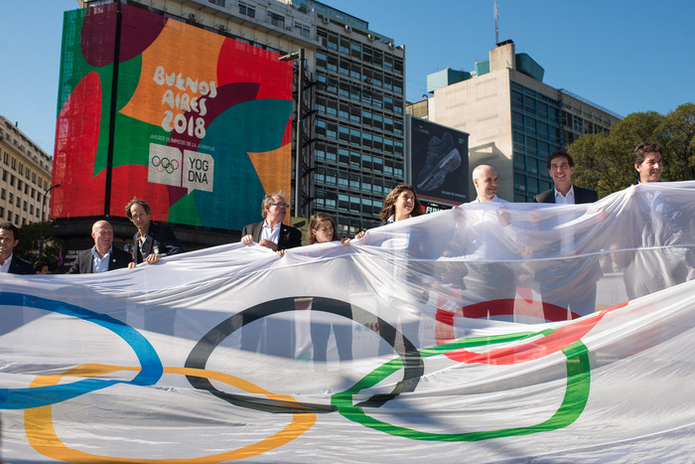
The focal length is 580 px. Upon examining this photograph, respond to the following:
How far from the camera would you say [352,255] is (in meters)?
4.62

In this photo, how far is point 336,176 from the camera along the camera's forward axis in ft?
164

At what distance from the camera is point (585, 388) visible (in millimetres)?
3371

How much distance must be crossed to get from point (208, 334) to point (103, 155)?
89.0 feet

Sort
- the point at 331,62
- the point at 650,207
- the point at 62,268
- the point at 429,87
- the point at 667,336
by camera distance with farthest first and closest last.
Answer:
the point at 429,87
the point at 331,62
the point at 62,268
the point at 650,207
the point at 667,336

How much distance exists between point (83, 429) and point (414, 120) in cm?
5333

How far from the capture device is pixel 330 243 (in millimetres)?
4672

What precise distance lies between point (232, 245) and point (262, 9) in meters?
45.4

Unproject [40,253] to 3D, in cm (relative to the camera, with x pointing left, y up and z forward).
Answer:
(1763, -125, 3344)

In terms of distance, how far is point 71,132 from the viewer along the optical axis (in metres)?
29.6

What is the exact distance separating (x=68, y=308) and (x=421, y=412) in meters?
2.91

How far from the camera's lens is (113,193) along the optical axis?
28.5 meters

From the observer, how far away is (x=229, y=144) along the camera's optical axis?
32312 millimetres

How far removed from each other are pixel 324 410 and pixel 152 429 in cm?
106

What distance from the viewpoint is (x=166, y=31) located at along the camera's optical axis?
3186cm

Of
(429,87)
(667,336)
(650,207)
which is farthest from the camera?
(429,87)

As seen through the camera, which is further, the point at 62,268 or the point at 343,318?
the point at 62,268

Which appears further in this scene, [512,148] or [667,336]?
[512,148]

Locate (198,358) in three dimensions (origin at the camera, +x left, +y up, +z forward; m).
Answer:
(1.14, -0.96, 4.43)

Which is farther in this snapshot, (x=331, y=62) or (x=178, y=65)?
(x=331, y=62)

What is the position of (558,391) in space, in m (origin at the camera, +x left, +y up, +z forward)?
(-1.23, -0.93, 3.41)

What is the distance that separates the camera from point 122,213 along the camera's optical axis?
2862 cm

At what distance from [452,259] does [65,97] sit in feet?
101
